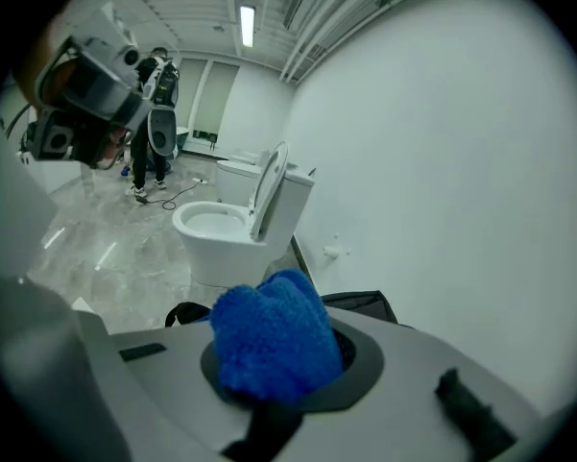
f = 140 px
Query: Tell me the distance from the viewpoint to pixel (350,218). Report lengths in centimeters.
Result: 72.7 cm
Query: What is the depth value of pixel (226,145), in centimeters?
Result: 328.1 cm
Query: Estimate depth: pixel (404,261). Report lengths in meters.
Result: 0.416 m
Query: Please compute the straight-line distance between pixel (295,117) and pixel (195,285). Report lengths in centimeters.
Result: 298.8 cm
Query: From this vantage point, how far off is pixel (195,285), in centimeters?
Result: 74.8 cm
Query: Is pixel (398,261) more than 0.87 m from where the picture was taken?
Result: no
